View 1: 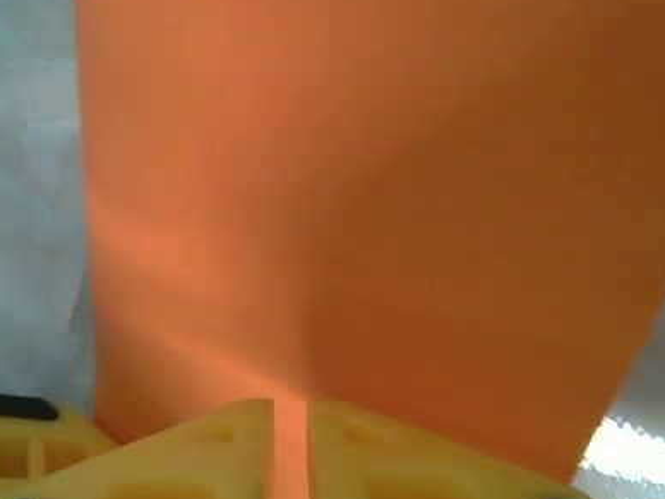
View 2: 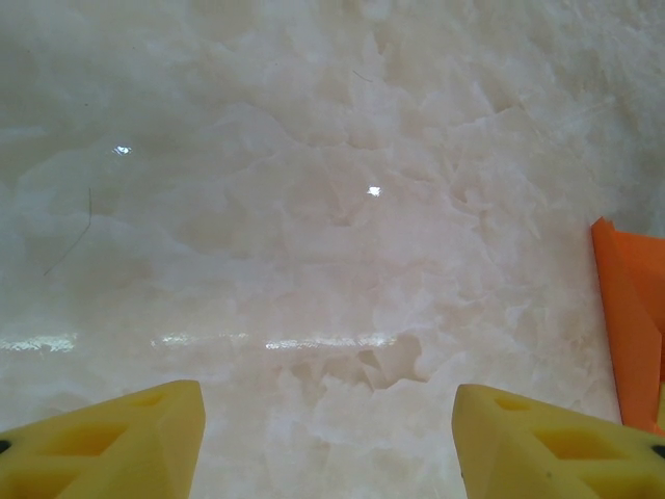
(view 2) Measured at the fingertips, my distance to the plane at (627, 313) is 11.0in.
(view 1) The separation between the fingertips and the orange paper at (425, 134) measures 1.8in.
